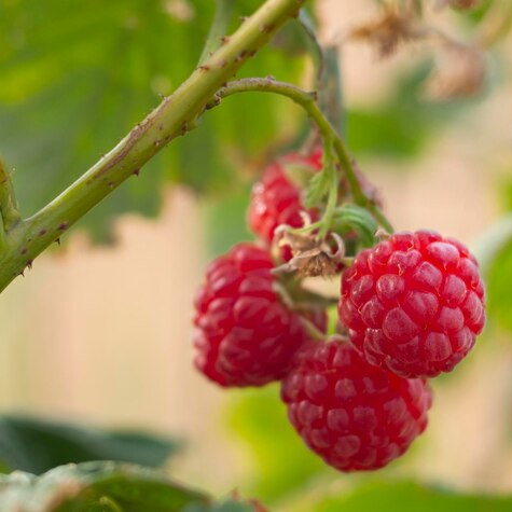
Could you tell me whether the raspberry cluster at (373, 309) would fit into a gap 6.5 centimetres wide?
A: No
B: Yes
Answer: B
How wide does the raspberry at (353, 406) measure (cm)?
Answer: 1.8 centimetres.
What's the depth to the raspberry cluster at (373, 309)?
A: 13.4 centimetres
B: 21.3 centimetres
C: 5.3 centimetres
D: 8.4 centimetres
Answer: B
